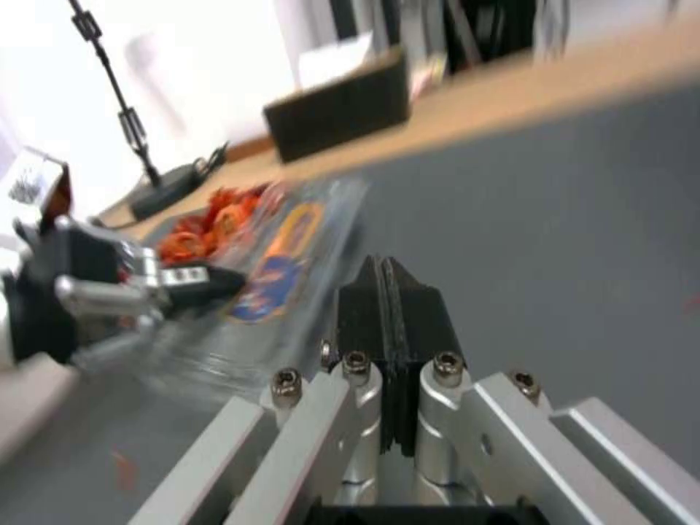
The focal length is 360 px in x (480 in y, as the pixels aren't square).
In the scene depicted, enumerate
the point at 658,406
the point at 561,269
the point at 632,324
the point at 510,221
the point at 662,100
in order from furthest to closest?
the point at 662,100
the point at 510,221
the point at 561,269
the point at 632,324
the point at 658,406

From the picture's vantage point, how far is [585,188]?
28.1 centimetres

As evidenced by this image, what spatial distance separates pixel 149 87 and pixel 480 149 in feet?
2.433

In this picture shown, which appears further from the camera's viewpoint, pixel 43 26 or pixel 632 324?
pixel 43 26

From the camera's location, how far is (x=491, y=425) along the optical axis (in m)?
0.074

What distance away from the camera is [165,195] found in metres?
0.657

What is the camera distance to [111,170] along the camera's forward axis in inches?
36.29

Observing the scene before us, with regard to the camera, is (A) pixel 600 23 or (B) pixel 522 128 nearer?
(B) pixel 522 128

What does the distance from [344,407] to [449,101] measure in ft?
1.846

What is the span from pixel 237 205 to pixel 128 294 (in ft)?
0.808

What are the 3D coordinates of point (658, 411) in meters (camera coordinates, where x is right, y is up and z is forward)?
(0.130, -0.047, 0.148)

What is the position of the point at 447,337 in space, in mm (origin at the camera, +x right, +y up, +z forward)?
(28, -17, 104)

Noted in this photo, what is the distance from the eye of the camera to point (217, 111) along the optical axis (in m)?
0.758

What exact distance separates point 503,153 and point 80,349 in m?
0.386

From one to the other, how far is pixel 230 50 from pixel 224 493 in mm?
742

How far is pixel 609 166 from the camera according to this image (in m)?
0.292

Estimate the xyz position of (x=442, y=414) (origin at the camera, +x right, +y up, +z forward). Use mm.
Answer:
(23, -28, 87)

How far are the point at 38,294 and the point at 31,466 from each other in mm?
133

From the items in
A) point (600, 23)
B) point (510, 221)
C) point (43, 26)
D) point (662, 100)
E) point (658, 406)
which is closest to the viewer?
point (658, 406)

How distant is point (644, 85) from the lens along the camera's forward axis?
0.387 metres

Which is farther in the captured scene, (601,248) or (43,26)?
(43,26)

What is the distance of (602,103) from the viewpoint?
38.6 centimetres

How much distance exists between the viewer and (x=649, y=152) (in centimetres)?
28.9
